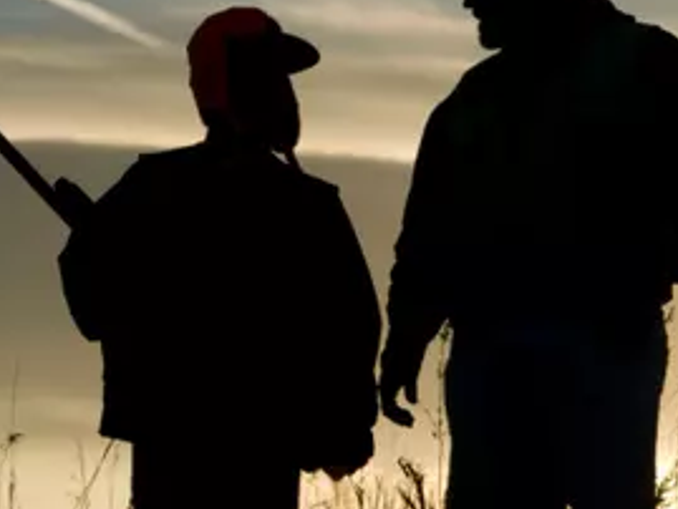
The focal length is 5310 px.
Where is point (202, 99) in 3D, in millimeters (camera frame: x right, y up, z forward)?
(-396, 451, 15454)

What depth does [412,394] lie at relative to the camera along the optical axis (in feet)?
52.1

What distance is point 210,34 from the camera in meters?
15.5

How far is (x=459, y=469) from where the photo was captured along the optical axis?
50.2 ft

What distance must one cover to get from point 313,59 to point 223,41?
16.0 inches

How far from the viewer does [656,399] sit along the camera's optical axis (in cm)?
1477

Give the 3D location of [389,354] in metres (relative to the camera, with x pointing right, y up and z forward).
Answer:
(0.15, -0.30, 15.78)

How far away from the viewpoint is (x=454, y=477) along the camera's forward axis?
50.4 ft

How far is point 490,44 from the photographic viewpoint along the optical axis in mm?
15251

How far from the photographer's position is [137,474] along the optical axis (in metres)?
15.7

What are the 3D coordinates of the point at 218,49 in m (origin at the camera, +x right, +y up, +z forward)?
(-0.35, 0.60, 15.38)

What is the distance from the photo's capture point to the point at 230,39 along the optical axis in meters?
15.4

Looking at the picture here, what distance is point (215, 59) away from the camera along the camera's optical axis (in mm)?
15367

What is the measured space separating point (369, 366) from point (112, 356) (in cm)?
80
